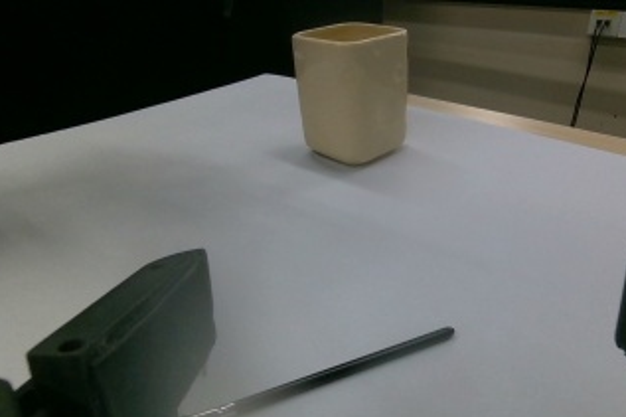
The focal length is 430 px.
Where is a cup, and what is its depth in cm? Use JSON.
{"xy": [350, 93], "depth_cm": 35.6}
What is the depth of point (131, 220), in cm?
33.5
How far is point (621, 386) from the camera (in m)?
0.199
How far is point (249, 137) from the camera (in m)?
0.468
